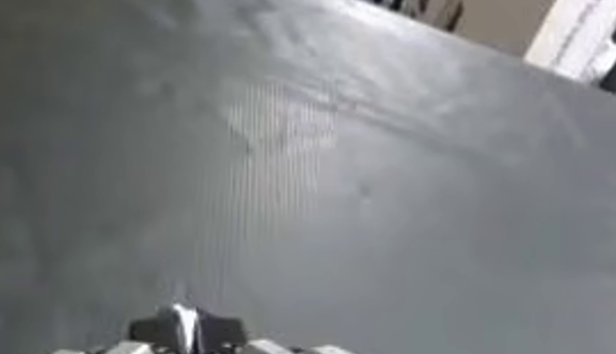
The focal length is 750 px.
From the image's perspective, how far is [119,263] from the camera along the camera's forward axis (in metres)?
0.252

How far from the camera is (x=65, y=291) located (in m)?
0.231

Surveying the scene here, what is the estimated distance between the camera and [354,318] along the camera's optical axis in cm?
28.2

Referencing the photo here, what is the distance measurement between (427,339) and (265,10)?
0.908ft

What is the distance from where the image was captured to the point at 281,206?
320mm

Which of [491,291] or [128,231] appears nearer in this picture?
[128,231]

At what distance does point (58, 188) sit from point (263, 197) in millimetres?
90

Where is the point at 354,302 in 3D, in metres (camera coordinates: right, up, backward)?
(0.016, -0.047, -0.290)

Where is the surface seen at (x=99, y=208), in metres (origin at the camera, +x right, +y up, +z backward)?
(-0.077, -0.012, -0.270)

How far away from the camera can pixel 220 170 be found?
1.062 feet

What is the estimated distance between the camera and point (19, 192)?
0.258 meters

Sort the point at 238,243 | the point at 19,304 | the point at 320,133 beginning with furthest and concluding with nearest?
the point at 320,133 → the point at 238,243 → the point at 19,304

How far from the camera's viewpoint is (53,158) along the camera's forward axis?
28.2 cm

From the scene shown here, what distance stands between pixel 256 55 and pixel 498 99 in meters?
0.177

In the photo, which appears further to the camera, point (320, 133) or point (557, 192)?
point (557, 192)

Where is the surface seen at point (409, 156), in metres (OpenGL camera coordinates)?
(0.050, 0.011, -0.406)

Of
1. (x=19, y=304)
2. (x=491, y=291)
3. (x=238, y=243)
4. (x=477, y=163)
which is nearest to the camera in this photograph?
(x=19, y=304)

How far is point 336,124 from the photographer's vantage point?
0.402 meters

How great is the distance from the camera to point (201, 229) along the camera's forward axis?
11.27 inches

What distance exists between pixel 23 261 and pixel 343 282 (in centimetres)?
12.3

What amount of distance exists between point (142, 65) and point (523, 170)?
22.1 cm

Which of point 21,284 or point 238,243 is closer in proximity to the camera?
point 21,284

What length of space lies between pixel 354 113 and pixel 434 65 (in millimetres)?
128
